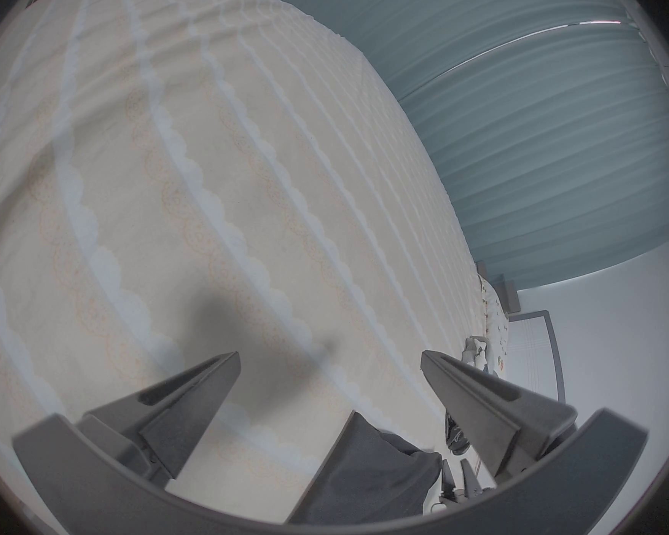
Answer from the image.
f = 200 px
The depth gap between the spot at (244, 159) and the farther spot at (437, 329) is 22.1 cm.
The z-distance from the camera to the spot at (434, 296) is 38.5 cm.
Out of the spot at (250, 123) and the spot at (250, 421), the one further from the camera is the spot at (250, 123).
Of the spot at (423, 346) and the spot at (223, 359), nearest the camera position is the spot at (223, 359).
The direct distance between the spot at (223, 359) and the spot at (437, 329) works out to 39.1 cm.
